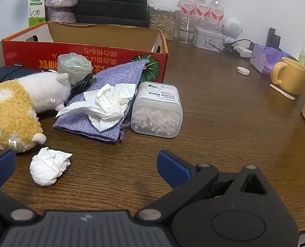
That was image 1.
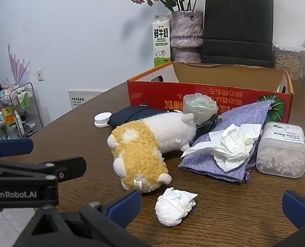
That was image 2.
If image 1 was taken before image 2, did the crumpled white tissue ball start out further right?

No

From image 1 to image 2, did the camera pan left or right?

Left

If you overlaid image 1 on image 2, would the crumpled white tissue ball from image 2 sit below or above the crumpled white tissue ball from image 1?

Below

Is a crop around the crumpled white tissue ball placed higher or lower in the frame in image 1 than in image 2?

Higher

